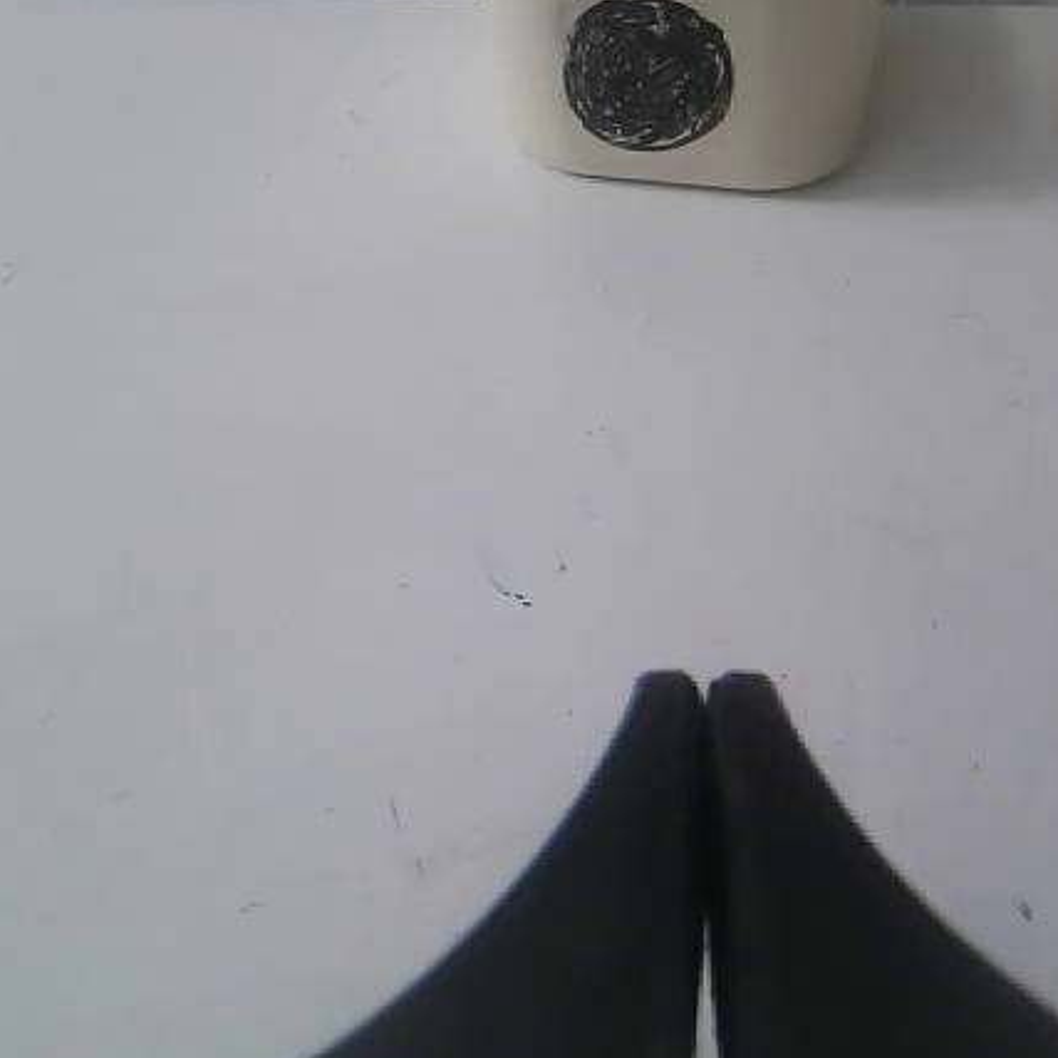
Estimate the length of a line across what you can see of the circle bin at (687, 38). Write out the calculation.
Actual size ≈ 14.8 cm
Edges: (496, 43), (875, 43)
Size in pixels = 875 − 496 = 379 px
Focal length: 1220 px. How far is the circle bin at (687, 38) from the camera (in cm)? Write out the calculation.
Distance = focal length × actual size / size in pixels = 1220 × 14.8 / 379 = 47.6 cm
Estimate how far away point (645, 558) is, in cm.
34.0
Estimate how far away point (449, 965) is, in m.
0.071
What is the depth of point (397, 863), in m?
0.264
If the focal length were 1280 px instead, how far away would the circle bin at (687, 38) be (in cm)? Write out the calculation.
Distance = focal length × actual size / size in pixels = 1280 × 14.8 / 379 = 50.0 cm
